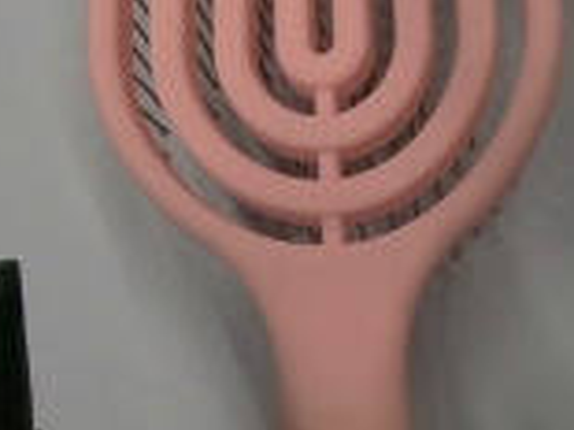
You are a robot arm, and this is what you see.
Given the hairbrush at (331,153) and the spot at (435,298), return the one farther from the camera. Return JSON.
=> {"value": "spot at (435,298)"}
How far from the camera would you say the spot at (94,35) is, in inches? Return JSON.
=> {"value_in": 5.0}
camera to the spot at (220,120) distance pls
(Unit: inches) Return JSON.
=> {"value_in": 5.0}
Depth to the spot at (516,290), please. (Unit: inches) Return JSON.
=> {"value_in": 5.6}
how far the spot at (94,35) from the hairbrush at (331,153)
(Unit: inches) Return JSON.
=> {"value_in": 1.6}
